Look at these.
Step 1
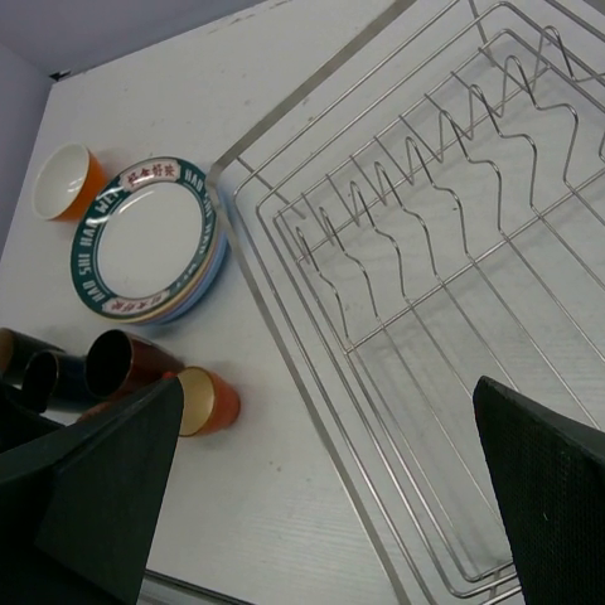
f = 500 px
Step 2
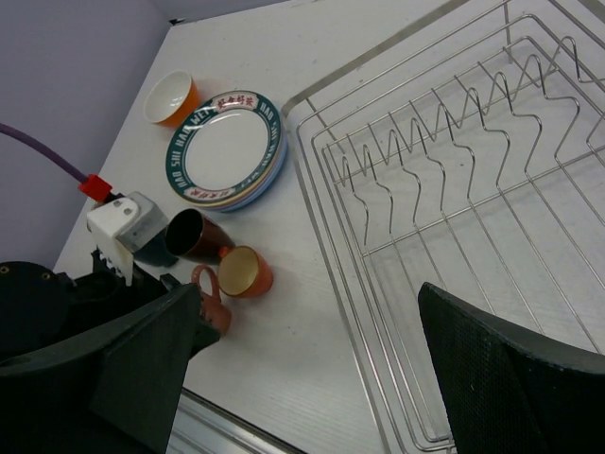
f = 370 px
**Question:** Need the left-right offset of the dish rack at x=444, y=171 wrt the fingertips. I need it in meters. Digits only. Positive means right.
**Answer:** 0.159

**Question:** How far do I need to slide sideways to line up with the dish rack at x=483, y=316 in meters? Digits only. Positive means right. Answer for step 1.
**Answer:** 0.125

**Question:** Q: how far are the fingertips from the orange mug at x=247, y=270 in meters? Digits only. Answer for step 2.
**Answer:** 0.312

